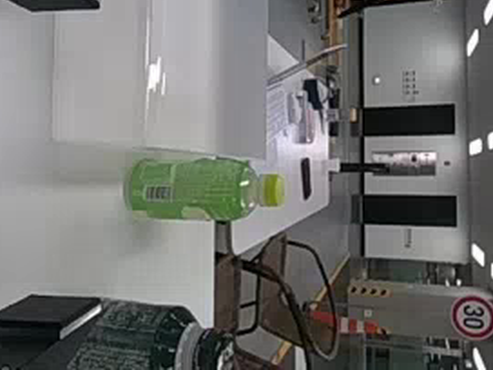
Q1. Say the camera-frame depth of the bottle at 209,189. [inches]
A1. 14.2 inches

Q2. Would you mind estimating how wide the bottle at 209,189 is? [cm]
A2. 5.5 centimeters

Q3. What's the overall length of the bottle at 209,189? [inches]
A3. 6.0 inches

